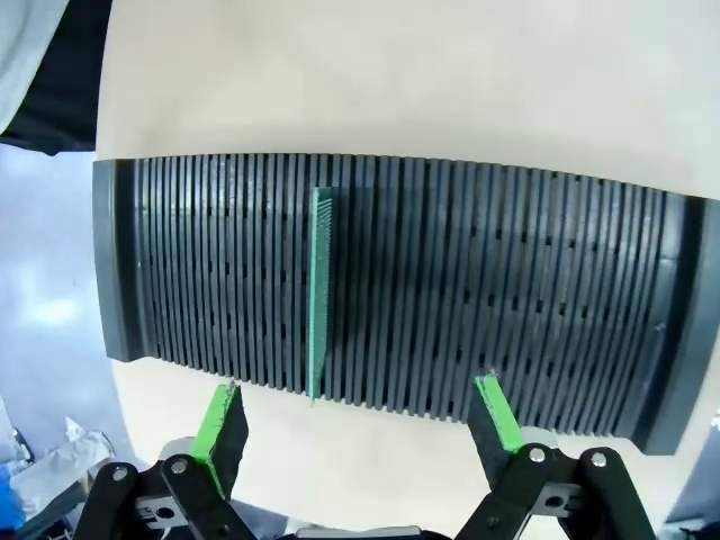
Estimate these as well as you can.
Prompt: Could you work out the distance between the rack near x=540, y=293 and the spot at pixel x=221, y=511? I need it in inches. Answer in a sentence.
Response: The distance is about 8.9 inches.

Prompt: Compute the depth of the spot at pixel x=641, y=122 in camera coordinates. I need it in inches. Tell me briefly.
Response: Estimated at 8.7 inches.

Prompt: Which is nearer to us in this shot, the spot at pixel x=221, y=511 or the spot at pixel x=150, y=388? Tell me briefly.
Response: Should be the spot at pixel x=221, y=511.

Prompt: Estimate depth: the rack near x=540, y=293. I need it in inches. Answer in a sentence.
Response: I'd say 9.7 inches.

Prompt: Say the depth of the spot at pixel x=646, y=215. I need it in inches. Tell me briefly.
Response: 8.4 inches.

